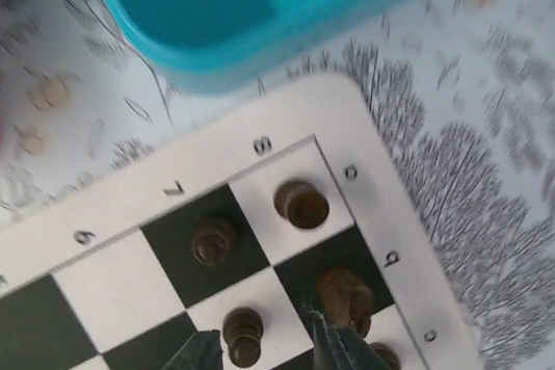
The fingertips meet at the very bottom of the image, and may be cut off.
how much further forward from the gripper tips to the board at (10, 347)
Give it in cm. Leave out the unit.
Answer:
5.2
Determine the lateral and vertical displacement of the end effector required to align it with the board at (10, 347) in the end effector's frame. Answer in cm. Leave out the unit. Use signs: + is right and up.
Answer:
-10.1, -5.2
